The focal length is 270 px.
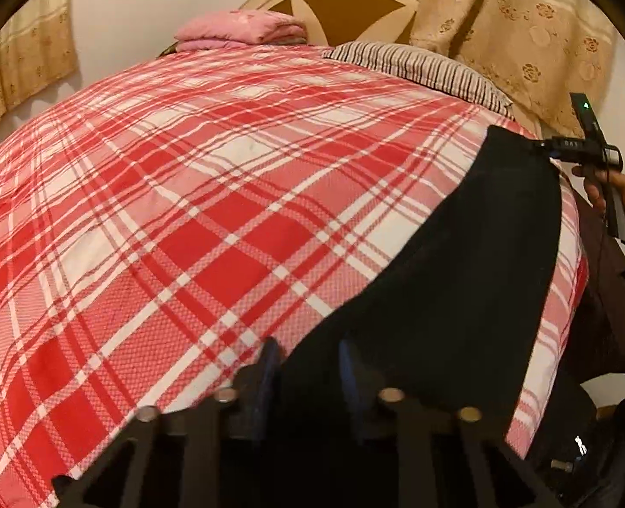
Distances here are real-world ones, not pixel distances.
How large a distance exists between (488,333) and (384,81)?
2.144 feet

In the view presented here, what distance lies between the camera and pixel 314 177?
8.22 inches

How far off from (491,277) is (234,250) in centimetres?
16.5

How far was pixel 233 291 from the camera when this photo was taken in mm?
137

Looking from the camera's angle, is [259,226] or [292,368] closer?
[292,368]

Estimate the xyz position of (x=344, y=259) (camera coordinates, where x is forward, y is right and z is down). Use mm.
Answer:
(162, 20, 3)

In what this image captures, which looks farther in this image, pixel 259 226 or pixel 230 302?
pixel 259 226

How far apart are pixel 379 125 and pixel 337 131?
0.070 metres

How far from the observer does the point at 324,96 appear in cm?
38.6

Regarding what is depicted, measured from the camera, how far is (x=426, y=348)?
0.115 metres

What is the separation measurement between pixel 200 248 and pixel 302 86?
40.5 cm

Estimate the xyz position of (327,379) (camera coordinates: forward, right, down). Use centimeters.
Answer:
(10.0, 0.6, 5.2)

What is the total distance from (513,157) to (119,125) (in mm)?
543

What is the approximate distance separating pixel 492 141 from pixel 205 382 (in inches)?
16.77

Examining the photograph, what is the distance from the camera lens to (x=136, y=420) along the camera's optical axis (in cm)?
5.5

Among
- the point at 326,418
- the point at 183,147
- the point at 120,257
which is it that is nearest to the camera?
the point at 326,418

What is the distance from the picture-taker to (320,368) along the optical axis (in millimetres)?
103

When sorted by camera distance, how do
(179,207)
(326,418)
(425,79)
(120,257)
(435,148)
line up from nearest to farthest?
(326,418), (120,257), (179,207), (435,148), (425,79)

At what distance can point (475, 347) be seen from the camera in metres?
0.117

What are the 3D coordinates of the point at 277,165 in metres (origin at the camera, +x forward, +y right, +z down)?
(0.218, -0.030, -0.077)

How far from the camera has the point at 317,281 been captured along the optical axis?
14.9 centimetres

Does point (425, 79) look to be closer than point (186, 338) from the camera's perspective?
No

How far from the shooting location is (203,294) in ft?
0.441
